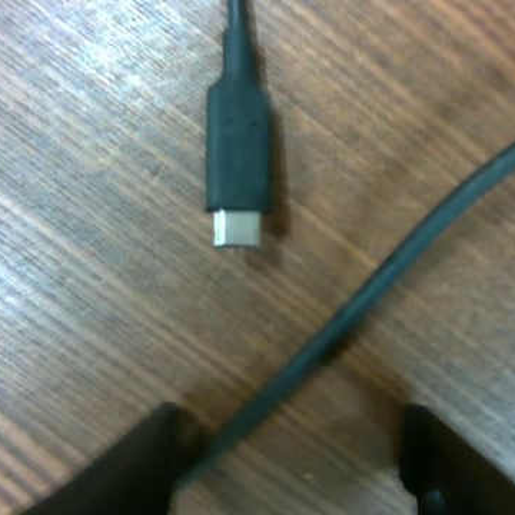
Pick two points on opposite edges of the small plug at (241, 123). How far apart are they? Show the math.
Physical size ≈ 1.2 cm
Edge pixels: (206, 123), (271, 123)
Apparent size = 271 − 206 = 65 px
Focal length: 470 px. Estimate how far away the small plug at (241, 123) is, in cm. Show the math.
Depth = focal length × physical size ÷ apparent size = 470 × 1.2 ÷ 65 = 8.7 cm
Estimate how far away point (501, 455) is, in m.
0.10
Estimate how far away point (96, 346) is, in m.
0.10
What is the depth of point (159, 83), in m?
0.09
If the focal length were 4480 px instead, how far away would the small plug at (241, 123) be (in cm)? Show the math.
Depth = focal length × physical size ÷ apparent size = 4480 × 1.2 ÷ 65 = 82.7 cm
